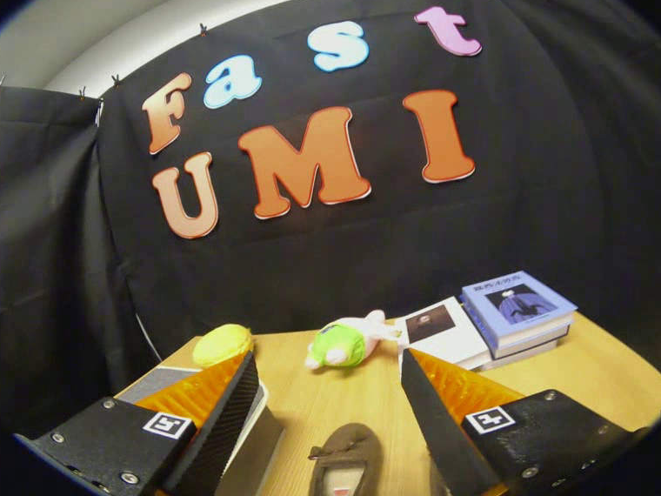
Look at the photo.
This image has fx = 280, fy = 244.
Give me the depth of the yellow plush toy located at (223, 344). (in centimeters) 60.6 centimeters
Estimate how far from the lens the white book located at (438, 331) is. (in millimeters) 514 millimeters
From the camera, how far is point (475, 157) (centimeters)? 69.8 centimeters
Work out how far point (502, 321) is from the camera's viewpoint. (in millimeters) 402 millimeters
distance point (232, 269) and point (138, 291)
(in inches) 20.9 inches
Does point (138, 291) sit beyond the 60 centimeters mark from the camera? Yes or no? yes
